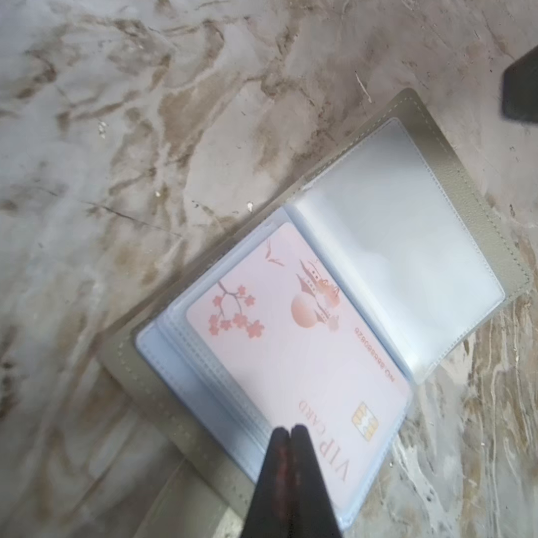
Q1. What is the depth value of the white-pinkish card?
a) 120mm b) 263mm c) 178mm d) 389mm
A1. a

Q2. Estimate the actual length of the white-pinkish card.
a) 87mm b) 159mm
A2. a

